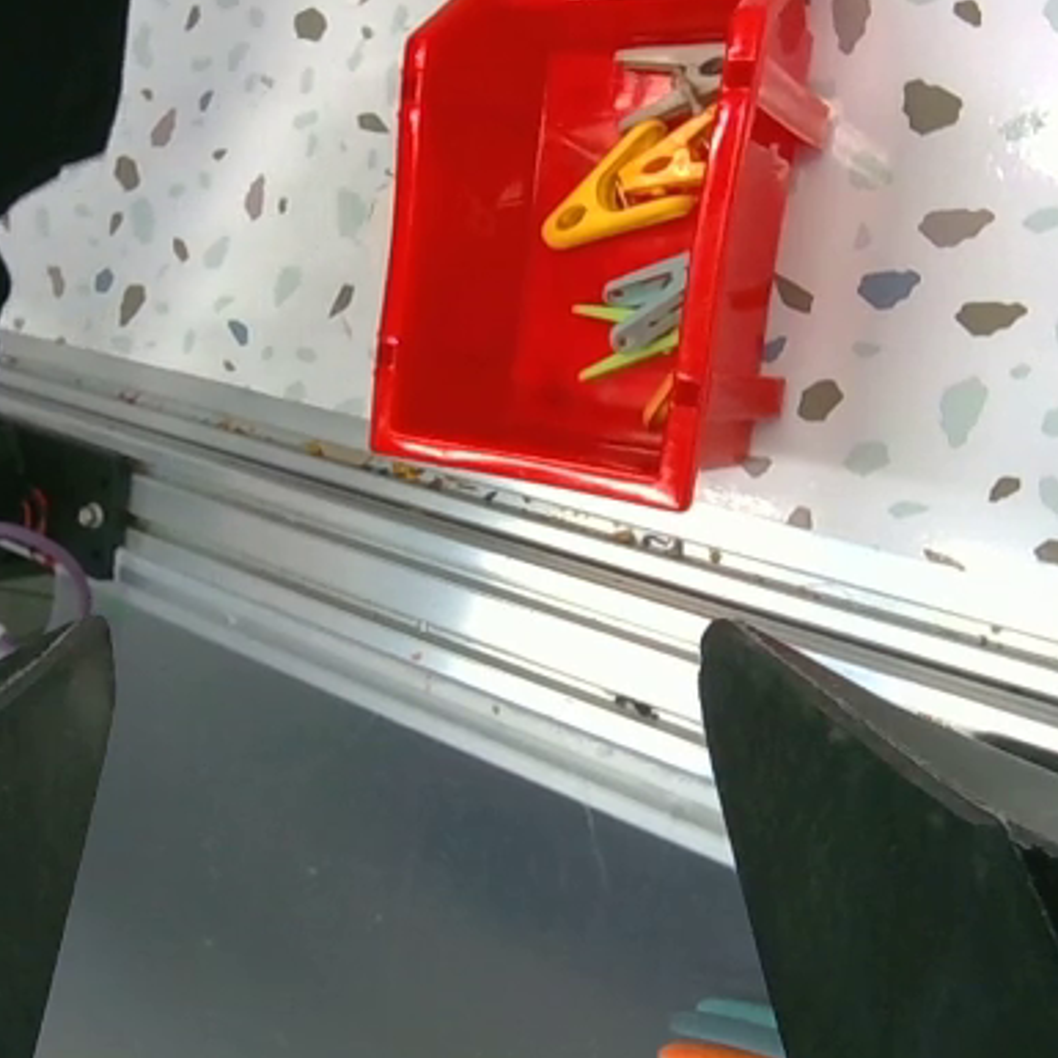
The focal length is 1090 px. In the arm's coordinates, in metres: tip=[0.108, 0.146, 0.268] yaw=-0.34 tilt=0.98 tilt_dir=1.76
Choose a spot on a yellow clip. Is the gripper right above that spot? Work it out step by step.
Yellow clip: at (592, 212)
Going straight down, the gripper lands at: (877, 522)
Gap right in the picture ≈ -0.096 m
Gap up in the picture ≈ 0.108 m
Picture right, in the arm's axes = (cos(yaw), sin(yaw)) = (cos(-0.34), sin(-0.34)) = (0.943, -0.333)
Picture up, in the arm's axes = (-sin(yaw), cos(yaw)) = (0.333, 0.943)
Move = gap right · picture right + gap up · picture up = -0.096 · (0.943, -0.333) + 0.108 · (0.333, 0.943) = (-0.055, 0.134) m
Goal = tip + move = (0.108, 0.146) + (-0.055, 0.134) = (0.053, 0.280) m
Distance to move = √((-0.055)² + 0.134²) = 0.145 m
Lined up (within 0.02 m)? 0.145 ≥ 0.02, so no
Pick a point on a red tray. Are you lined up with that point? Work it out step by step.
Red tray: at (518, 89)
Going straight down, the gripper lands at: (877, 522)
Gap right in the picture ≈ -0.123 m
Gap up in the picture ≈ 0.155 m
Picture right, in the arm's axes = (cos(yaw), sin(yaw)) = (cos(-0.34), sin(-0.34)) = (0.943, -0.333)
Picture up, in the arm's axes = (-sin(yaw), cos(yaw)) = (0.333, 0.943)
Move = gap right · picture right + gap up · picture up = -0.123 · (0.943, -0.333) + 0.155 · (0.333, 0.943) = (-0.064, 0.187) m
Goal = tip + move = (0.108, 0.146) + (-0.064, 0.187) = (0.044, 0.333) m
Distance to move = √((-0.064)² + 0.187²) = 0.198 m
Lined up (within 0.02 m)? 0.198 ≥ 0.02, so no
